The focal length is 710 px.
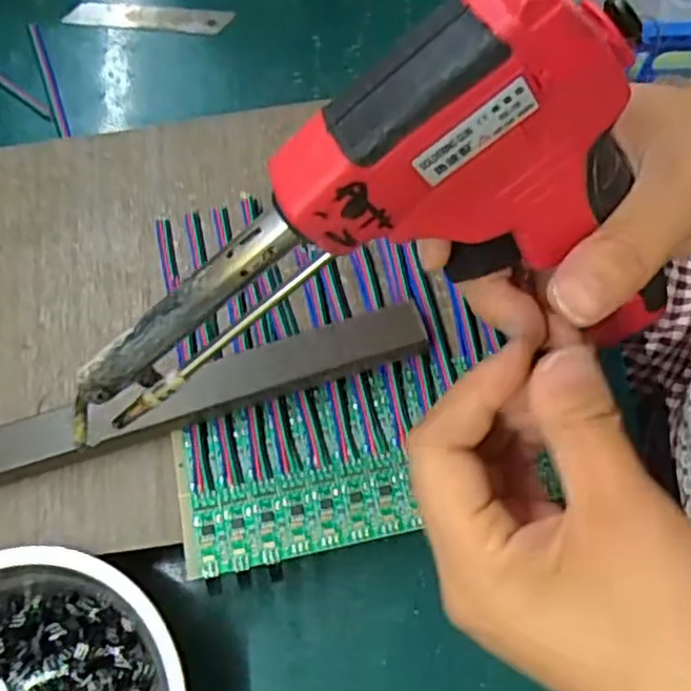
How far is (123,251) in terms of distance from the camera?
32.9 cm

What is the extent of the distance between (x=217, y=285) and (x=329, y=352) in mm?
97

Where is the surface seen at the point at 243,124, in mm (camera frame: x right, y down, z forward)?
(-51, -109, 350)

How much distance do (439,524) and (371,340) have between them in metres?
0.111

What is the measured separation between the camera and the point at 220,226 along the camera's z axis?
33.4 cm

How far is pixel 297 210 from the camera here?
17.8cm

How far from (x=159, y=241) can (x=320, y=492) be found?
0.453 ft

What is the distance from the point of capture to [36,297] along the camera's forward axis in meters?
0.323

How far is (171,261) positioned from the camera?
325 mm

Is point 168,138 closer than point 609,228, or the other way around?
point 609,228

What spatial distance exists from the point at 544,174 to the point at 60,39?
0.342 metres

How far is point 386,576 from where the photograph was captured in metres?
0.308

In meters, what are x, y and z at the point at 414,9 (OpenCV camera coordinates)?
(0.042, -0.201, 0.422)

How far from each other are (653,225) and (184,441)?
19.7 centimetres

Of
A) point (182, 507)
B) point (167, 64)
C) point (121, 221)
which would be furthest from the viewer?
point (167, 64)

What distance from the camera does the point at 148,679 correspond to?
0.957ft

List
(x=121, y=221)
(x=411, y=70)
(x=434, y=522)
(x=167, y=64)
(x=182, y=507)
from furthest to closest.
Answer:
(x=167, y=64), (x=121, y=221), (x=182, y=507), (x=434, y=522), (x=411, y=70)

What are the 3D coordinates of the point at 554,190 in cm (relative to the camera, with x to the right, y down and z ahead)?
(5.9, -4.4, 20.0)

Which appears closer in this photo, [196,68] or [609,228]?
[609,228]

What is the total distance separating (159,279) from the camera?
325 mm

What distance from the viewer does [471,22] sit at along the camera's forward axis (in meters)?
0.161

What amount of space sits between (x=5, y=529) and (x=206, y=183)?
0.175 m

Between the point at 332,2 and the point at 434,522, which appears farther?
the point at 332,2
